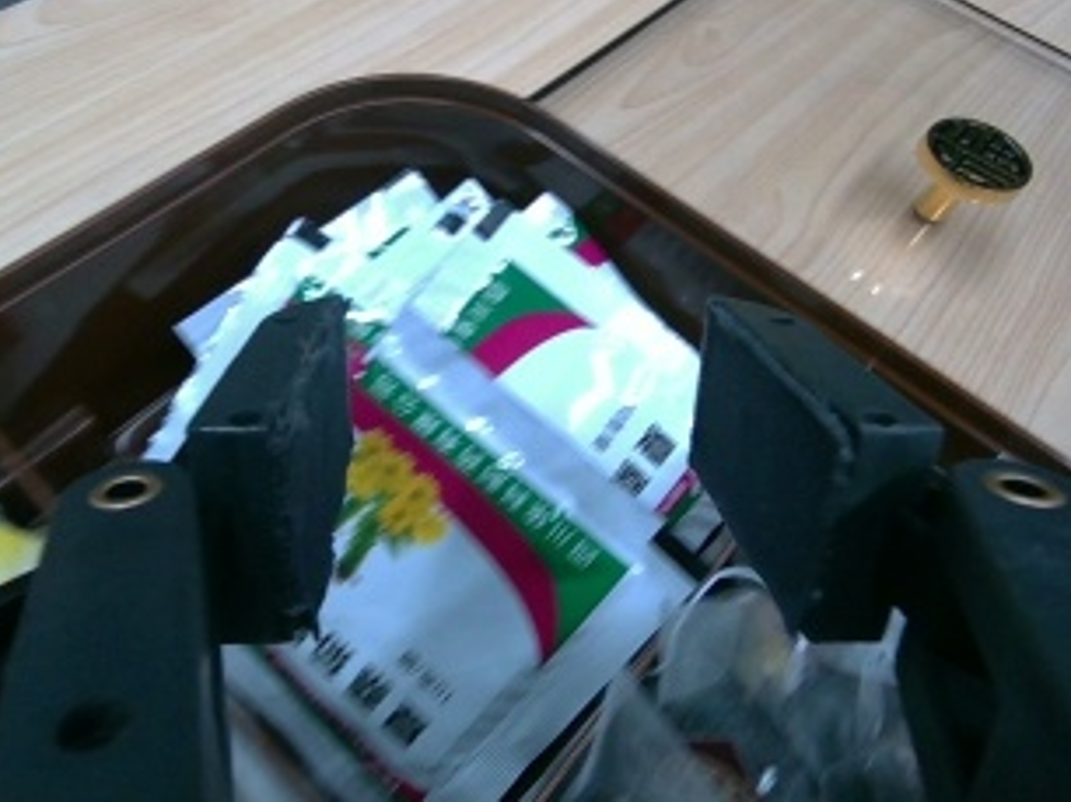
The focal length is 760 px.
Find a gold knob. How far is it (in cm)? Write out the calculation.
Pixel: (974, 159)
Opposite edges: (925, 169), (1030, 169)
Size in the image = 1030 − 925 = 105 px
True size ≈ 3.2 cm
Distance from the camera = focal length × true size / size in the image = 760 × 3.2 / 105 = 23.2 cm
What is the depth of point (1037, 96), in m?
0.30
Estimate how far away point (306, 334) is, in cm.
9.7
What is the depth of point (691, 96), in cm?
27.6
